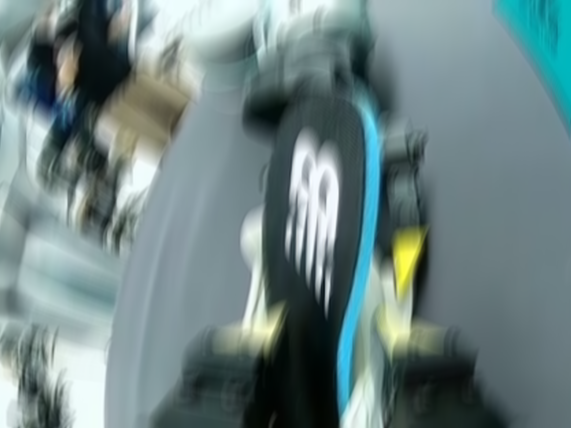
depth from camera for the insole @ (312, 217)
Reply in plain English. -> The insole @ (312, 217) appears at a camera distance of 10.1 centimetres.
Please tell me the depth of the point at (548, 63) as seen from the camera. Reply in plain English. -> The point at (548, 63) is at a depth of 15.9 centimetres.
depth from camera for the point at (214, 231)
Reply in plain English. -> The depth at the point at (214, 231) is 35.3 centimetres.
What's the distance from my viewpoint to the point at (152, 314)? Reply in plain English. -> The point at (152, 314) sits 36.4 centimetres from the camera.
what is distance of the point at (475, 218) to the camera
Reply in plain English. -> From the lens, the point at (475, 218) is about 18.3 centimetres away.
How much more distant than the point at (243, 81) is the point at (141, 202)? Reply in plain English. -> The point at (141, 202) sits deeper in the scene than the point at (243, 81), by 197.1 centimetres.
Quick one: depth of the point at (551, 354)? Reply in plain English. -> From the look of it, the point at (551, 354) is 10.9 centimetres from the camera.
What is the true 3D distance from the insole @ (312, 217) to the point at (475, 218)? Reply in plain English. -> In the real scene, the insole @ (312, 217) and the point at (475, 218) are separated by 15.6 centimetres, point to point.
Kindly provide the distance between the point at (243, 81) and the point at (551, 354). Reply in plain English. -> As the crow flies, the point at (243, 81) to the point at (551, 354) is 40.6 centimetres.
